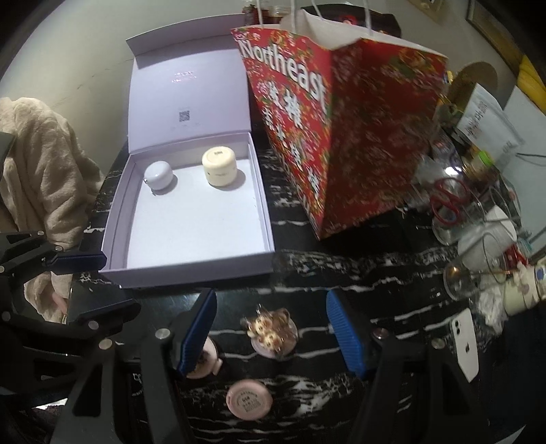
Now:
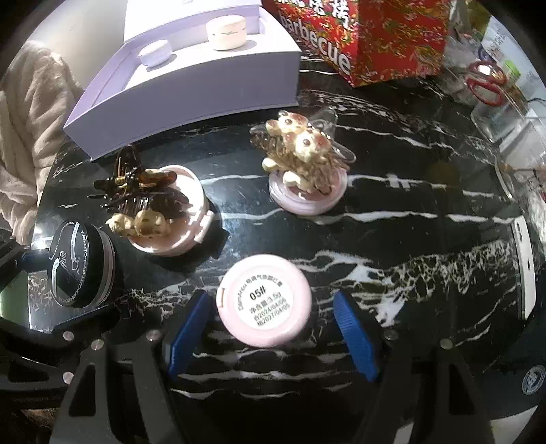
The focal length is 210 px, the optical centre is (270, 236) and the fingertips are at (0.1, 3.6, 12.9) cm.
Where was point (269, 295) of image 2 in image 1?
[251, 400]
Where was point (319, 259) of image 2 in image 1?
[278, 379]
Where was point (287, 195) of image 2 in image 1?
[261, 349]
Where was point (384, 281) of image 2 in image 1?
[316, 388]
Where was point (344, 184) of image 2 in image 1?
[296, 337]
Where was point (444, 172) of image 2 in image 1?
[381, 306]
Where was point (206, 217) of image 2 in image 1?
[217, 361]
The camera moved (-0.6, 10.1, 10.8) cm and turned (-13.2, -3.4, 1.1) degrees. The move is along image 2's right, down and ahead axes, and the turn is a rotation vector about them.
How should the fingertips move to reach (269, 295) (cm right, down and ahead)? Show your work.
In image 1: (251, 400)
Lens distortion: too large to triangulate
Depth by eye ≈ 10.0 cm
Right of the camera = (x - centre x) × depth / focal length = (269 - 270) × 10.0 / 210 = 0.0 cm
Down from the camera = (y - centre y) × depth / focal length = (295 - 236) × 10.0 / 210 = 2.8 cm
Offset = (right, down, depth) - fingertips = (0.0, 2.8, 10.0) - (0.1, 3.6, 12.9) = (-0.1, -0.8, -2.9) cm
If I closed now, would that point be between the fingertips? maybe
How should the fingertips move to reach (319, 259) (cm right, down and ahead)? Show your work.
In image 1: (278, 379)
Lens distortion: too large to triangulate
Depth by eye ≈ 12.8 cm
Right of the camera = (x - centre x) × depth / focal length = (319 - 270) × 12.8 / 210 = 3.0 cm
Down from the camera = (y - centre y) × depth / focal length = (259 - 236) × 12.8 / 210 = 1.4 cm
Offset = (right, down, depth) - fingertips = (3.0, 1.4, 12.8) - (0.1, 3.6, 12.9) = (2.9, -2.2, -0.1) cm
If I closed now, would that point be between the fingertips? no
